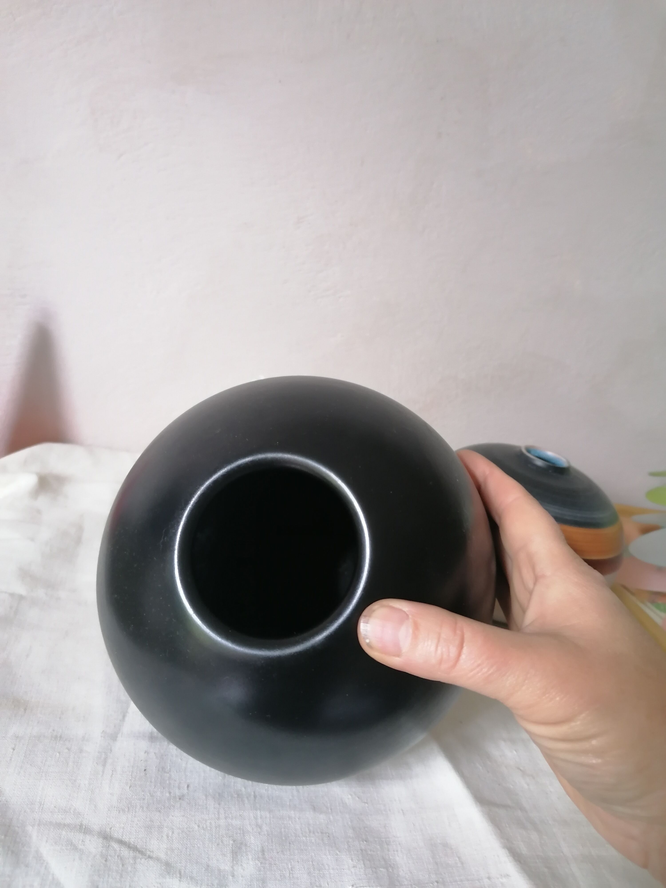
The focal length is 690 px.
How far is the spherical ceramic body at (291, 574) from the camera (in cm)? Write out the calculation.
Edges: (294, 376), (294, 784)
Physical size ≈ 16.3 cm
Apparent size = 784 − 376 = 408 px
Depth = focal length × physical size ÷ apparent size = 690 × 16.3 ÷ 408 = 27.6 cm
